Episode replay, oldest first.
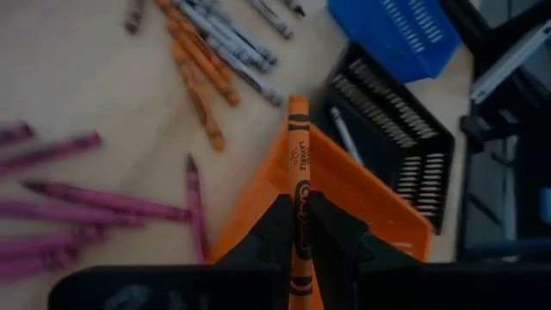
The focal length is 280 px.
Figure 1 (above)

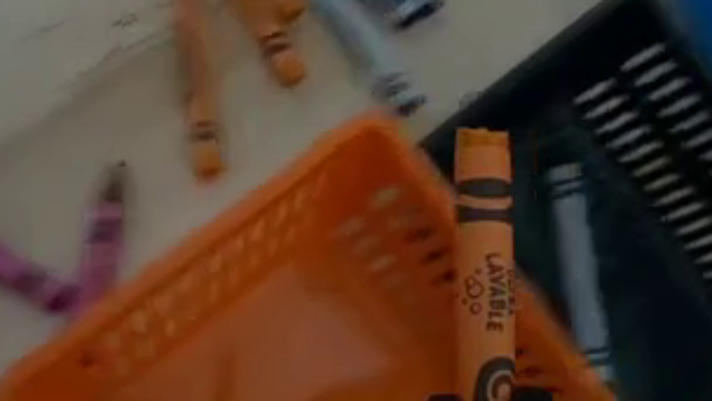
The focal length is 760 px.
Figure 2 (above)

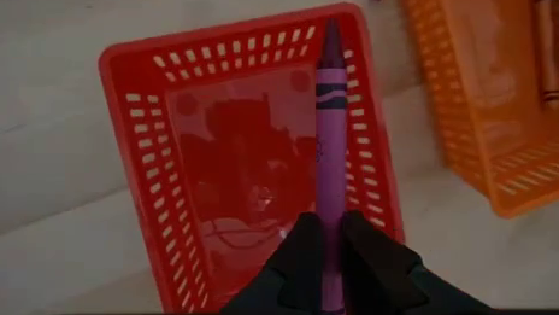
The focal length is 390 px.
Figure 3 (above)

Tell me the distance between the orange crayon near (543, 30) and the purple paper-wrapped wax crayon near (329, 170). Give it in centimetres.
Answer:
21.1 cm
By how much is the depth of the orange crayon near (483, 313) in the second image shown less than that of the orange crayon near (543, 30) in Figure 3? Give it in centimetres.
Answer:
13.1 cm
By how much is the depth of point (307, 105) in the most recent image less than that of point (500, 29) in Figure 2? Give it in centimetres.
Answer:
6.3 cm
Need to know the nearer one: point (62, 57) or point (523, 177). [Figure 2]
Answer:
point (62, 57)
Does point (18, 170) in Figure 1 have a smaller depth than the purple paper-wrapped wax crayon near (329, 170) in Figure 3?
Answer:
no
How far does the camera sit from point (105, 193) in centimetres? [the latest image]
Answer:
22.2 cm
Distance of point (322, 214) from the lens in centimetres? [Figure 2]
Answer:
22.1 cm
